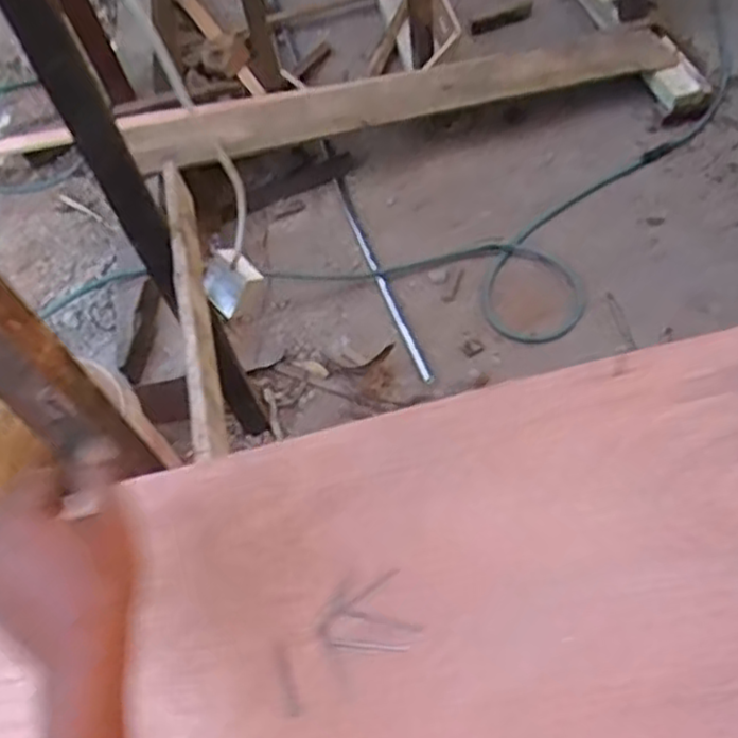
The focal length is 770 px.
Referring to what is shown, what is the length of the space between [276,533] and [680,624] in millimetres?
283

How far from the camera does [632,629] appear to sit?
0.497m

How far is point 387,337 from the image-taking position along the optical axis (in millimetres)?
1796

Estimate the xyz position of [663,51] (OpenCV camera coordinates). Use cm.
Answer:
(79.5, -85.8, 209.3)

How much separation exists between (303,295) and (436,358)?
385mm

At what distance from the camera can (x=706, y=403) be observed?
572 millimetres

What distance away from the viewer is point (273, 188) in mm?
2280

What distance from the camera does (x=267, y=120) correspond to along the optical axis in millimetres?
1950

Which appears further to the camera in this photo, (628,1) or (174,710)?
(628,1)

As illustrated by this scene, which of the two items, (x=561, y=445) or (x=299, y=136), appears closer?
(x=561, y=445)

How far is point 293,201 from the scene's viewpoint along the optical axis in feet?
6.769

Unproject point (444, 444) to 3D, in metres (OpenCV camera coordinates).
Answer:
(0.059, 0.059, 0.598)

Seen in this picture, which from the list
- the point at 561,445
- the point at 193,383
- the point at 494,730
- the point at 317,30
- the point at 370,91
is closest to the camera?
the point at 494,730

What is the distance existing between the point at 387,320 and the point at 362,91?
0.639 m

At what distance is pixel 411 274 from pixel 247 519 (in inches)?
54.13

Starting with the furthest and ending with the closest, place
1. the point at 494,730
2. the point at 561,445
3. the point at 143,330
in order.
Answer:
1. the point at 143,330
2. the point at 561,445
3. the point at 494,730

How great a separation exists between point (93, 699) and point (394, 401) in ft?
4.377

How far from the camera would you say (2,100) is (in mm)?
2305

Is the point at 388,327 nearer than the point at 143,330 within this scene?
No

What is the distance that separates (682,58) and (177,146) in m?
1.346

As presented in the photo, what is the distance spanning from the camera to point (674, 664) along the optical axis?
0.477 m

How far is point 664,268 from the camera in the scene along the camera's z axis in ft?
5.528

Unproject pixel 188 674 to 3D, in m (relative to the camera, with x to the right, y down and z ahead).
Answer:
(-0.123, 0.208, 0.527)
